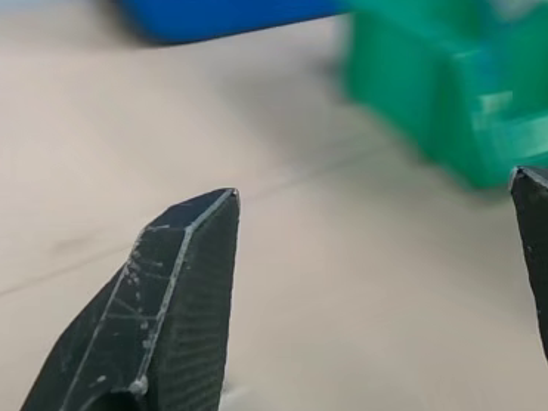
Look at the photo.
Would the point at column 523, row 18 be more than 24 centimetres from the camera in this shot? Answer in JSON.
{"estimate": true}
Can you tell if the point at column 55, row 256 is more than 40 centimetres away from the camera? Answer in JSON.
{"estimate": false}
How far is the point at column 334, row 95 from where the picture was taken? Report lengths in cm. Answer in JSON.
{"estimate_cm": 38.5}
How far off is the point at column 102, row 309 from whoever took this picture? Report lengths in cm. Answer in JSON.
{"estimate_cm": 6.8}
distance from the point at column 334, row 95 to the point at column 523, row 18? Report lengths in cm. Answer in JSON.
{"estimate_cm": 12.8}
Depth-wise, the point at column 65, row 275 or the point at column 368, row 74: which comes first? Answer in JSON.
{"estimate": "point at column 65, row 275"}
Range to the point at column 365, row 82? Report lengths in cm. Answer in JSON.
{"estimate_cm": 34.7}
